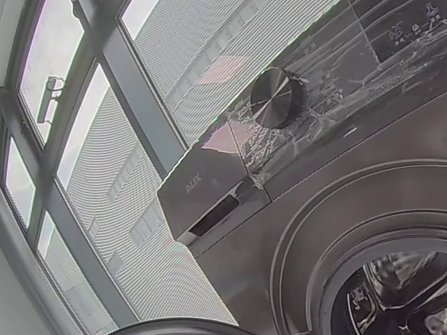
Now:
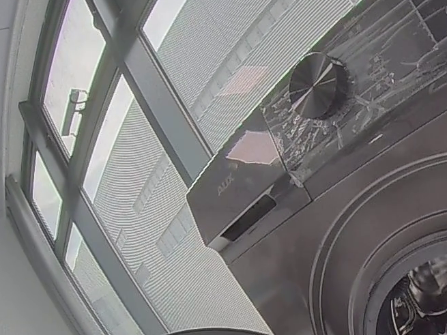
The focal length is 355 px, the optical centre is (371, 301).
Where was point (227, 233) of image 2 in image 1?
[194, 229]
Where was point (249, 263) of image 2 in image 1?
[215, 257]
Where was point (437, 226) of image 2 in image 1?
[383, 228]
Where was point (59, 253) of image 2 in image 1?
[31, 241]
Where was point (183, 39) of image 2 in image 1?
[162, 28]
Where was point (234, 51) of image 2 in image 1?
[211, 43]
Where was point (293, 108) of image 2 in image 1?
[254, 118]
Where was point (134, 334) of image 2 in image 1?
[106, 323]
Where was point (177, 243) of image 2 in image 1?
[151, 233]
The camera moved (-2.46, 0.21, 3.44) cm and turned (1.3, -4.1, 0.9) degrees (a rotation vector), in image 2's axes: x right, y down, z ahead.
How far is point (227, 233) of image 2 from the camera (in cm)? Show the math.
Match in image 1: (194, 229)
Lens distortion: too large to triangulate
Depth ≈ 44.4 cm
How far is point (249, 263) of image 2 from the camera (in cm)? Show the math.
Match in image 1: (215, 257)
Lens distortion: too large to triangulate
Depth ≈ 46.2 cm
